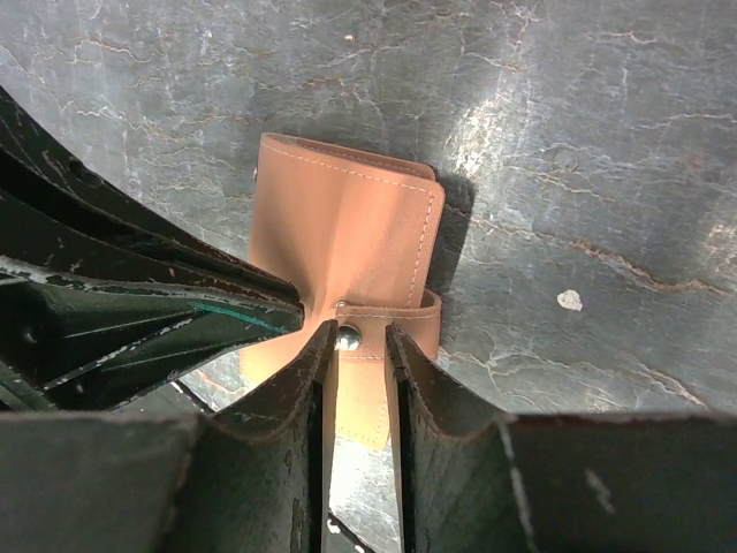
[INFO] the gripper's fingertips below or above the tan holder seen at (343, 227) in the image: Below
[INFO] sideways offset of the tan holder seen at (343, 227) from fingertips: Left by 0.005 meters
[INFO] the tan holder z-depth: 0.152 meters
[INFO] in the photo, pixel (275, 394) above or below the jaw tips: Below
